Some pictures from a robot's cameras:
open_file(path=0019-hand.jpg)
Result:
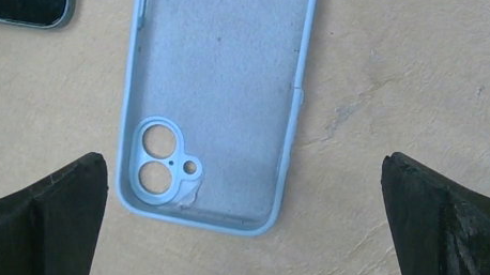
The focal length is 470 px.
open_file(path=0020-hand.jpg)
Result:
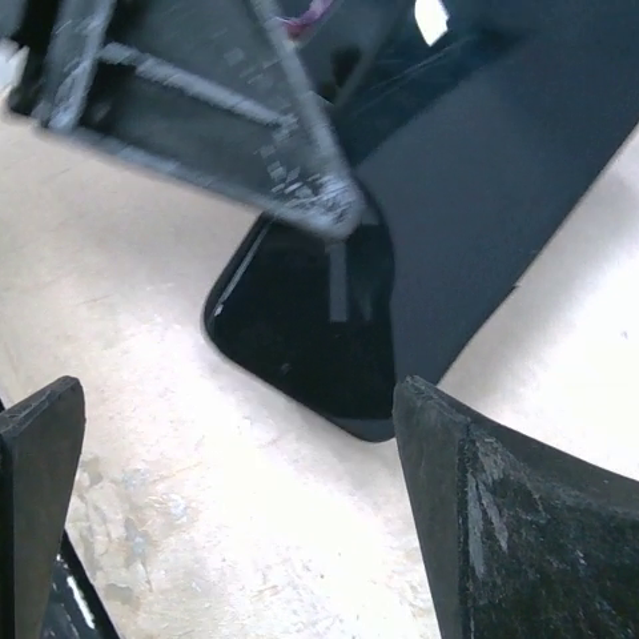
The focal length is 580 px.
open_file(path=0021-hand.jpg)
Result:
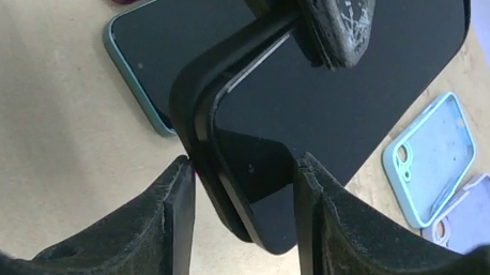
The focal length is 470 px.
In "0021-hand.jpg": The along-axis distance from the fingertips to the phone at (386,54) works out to 43mm.
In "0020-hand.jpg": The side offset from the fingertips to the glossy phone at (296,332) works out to 17mm to the right.
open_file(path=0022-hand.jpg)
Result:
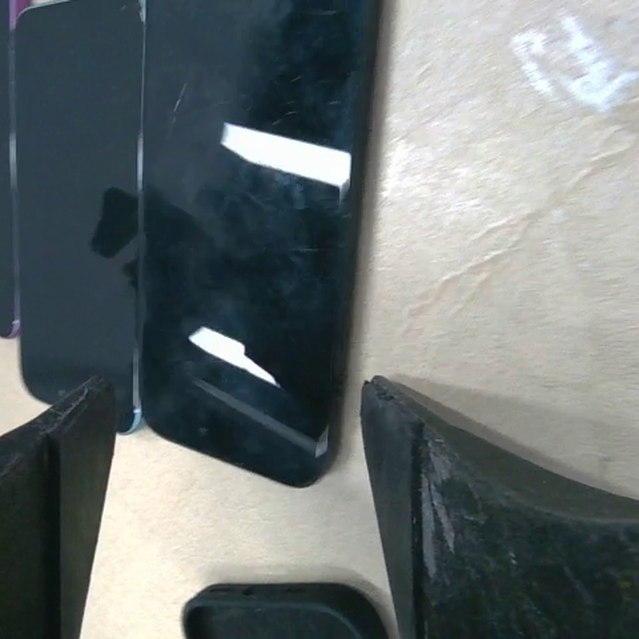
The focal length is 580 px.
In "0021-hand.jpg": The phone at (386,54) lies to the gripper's right.
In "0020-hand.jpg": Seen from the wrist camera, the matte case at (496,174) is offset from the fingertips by 72mm to the right.
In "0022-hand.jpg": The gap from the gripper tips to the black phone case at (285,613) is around 80mm.
